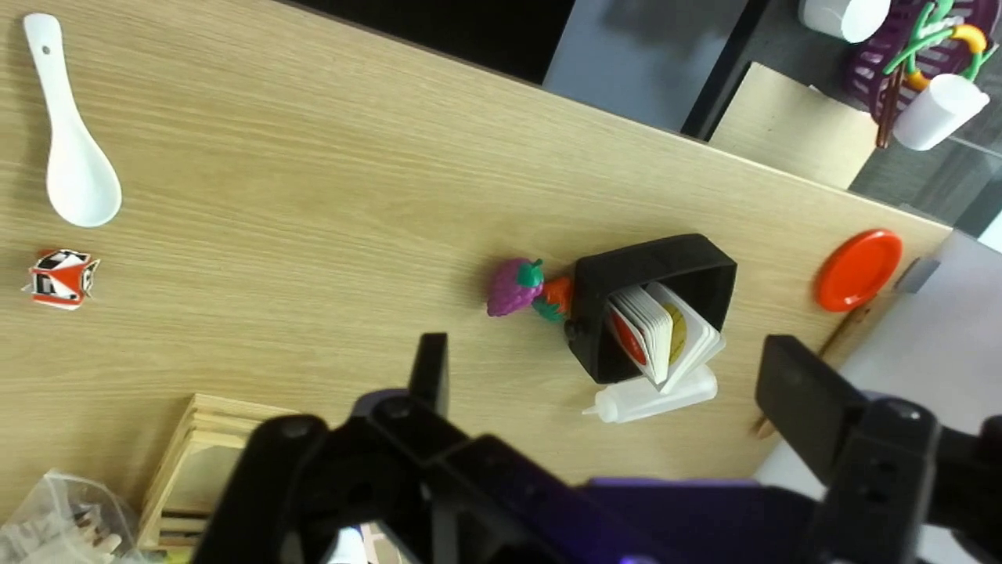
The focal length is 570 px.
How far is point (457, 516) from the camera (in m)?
0.094
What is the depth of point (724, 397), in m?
0.893
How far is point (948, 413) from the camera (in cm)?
84.5
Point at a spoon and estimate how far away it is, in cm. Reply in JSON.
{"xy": [81, 181], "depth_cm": 41.3}
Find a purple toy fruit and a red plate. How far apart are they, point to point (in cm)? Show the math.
Purple toy fruit: at (517, 287), depth ≈ 57.6 cm
Red plate: at (861, 265), depth ≈ 80.9 cm
Offset in the image plane ≈ 49.3 cm
Depth offset = 80.9 − 57.6 = 23.3 cm
Total distance = √(offset in the image plane² + depth offset²) = √(49.3² + 23.3²) = 54.5 cm
